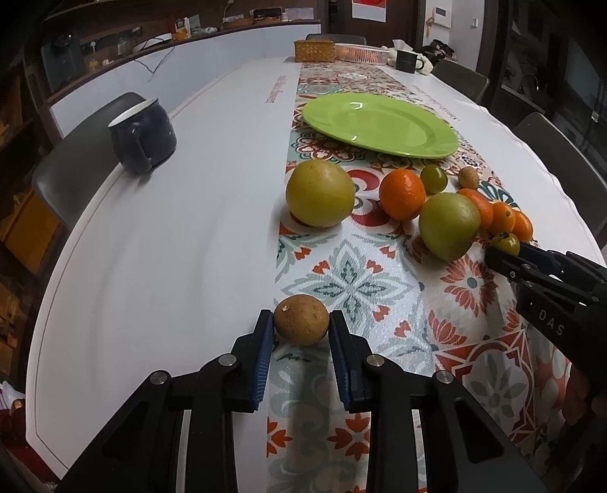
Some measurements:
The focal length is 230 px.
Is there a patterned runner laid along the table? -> Yes, a patterned runner lies along the table.
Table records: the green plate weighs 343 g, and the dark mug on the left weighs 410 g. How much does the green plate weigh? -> The green plate weighs 343 g.
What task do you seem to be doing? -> Picking up fruit, perhaps to put on the plate.
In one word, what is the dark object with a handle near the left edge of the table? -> Mug
In this picture, how far from the camera is the dark blue mug @ 146,133? -> 21.0 cm
Estimate how far from the lens the white table @ 190,228 is. -> 18.4 cm
